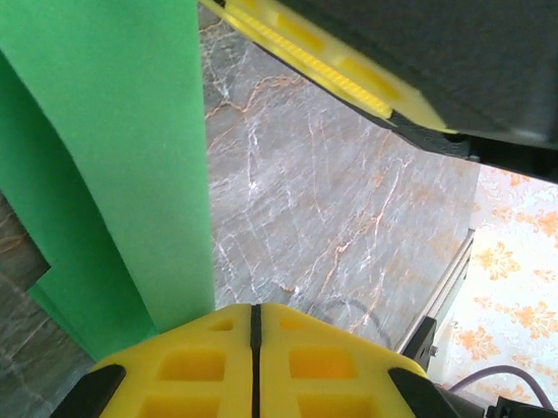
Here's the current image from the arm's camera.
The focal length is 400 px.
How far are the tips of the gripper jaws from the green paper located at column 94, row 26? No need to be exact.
Estimated at 0.07 m.
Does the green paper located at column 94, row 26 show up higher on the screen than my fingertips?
Yes.
